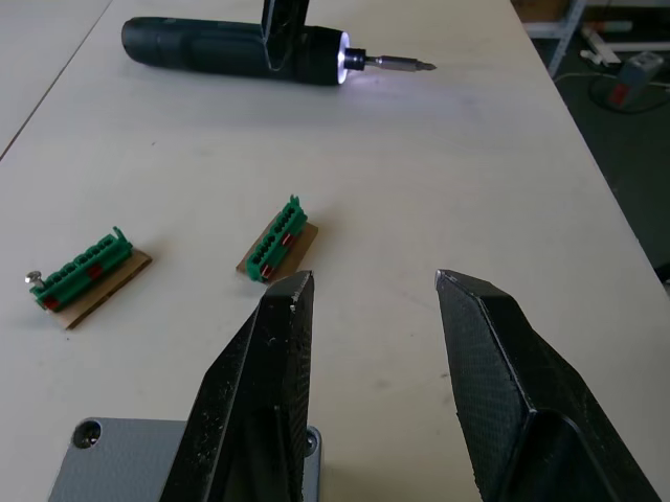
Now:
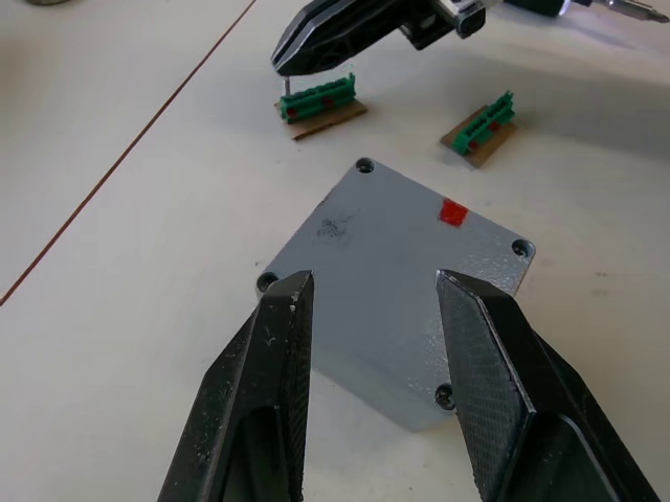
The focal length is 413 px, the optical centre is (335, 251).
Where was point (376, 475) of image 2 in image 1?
out of view
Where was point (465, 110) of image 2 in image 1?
[260, 223]
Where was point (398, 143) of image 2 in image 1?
[192, 289]
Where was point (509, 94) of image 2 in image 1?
[294, 198]
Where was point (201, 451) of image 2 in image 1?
on the gripper
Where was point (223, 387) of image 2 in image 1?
on the gripper
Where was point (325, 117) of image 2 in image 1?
[100, 288]
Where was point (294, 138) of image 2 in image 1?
[68, 327]
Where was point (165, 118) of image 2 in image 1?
out of view
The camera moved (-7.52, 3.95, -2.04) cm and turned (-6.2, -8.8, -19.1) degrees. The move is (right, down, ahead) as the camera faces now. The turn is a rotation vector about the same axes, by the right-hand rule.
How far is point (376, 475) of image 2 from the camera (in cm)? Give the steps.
In image 1: out of view, so can't triangulate
Estimated depth ~ 15.2 cm
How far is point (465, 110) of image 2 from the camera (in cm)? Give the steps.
In image 1: (260, 223)
Lens distortion: small
Without the rotation = (260, 223) rotated by (6.2, 8.8, 19.1) degrees = (343, 166)
Shift in x = 343 - 465 = -122 px
Pixels from centre = 343 - 335 = 8 px
Depth = (focal length * move right - pixels from centre * move ahead) / shift = (413 * (-7.52) - 8 * (-2.04)) / (-122) = (-3105.76 - (-16.32)) / (-122) = -3089.44 / (-122) = 25.3 cm
